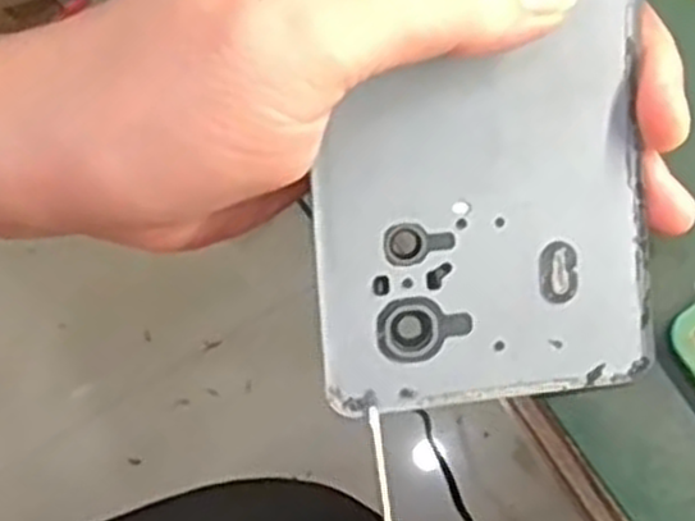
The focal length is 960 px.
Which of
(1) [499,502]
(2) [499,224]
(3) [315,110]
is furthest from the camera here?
(1) [499,502]

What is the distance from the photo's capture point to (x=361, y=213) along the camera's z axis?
0.668 ft

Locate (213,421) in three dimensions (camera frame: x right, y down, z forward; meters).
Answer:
(-0.132, 0.168, 1.065)

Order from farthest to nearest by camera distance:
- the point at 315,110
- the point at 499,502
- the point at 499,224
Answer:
the point at 499,502
the point at 499,224
the point at 315,110

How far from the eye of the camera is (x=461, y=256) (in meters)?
0.209

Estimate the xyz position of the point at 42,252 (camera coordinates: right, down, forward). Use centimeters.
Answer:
(-32.1, -1.0, 115.8)

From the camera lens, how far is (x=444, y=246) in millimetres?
208

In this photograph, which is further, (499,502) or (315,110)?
(499,502)

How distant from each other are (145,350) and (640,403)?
0.934 meters

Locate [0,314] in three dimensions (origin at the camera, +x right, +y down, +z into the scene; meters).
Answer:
(-0.360, 0.057, 1.152)

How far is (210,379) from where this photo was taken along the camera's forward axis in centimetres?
107.8

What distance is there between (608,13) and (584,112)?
0.072 ft

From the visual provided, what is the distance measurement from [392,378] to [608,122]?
74mm

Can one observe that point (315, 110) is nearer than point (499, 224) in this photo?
Yes

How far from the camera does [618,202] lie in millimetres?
211

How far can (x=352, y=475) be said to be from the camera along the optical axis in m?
1.022

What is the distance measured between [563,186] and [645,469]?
6.6 cm

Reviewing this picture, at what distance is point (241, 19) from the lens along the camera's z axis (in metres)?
0.164

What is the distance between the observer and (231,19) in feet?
0.541

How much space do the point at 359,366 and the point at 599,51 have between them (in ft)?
0.283

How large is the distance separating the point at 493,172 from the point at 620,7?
0.046 meters

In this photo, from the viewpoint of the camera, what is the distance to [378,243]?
0.206 meters
